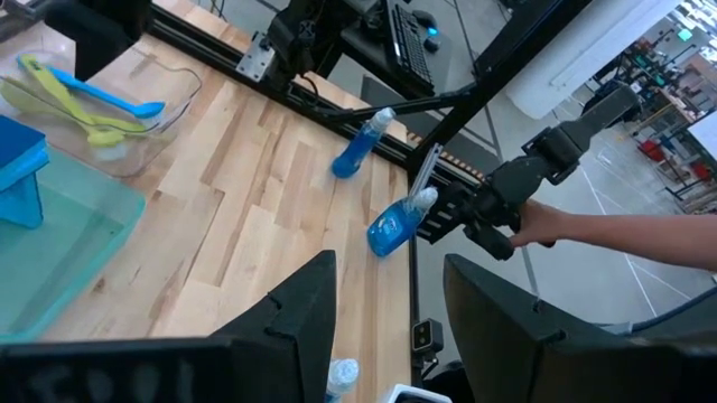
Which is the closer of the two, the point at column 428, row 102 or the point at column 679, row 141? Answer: the point at column 428, row 102
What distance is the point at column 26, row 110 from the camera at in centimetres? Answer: 47.6 centimeters
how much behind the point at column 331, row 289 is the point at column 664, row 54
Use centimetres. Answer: 484.7 centimeters
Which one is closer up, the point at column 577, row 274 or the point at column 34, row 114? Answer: the point at column 34, row 114
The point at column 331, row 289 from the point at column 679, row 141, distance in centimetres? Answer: 676.6 centimeters
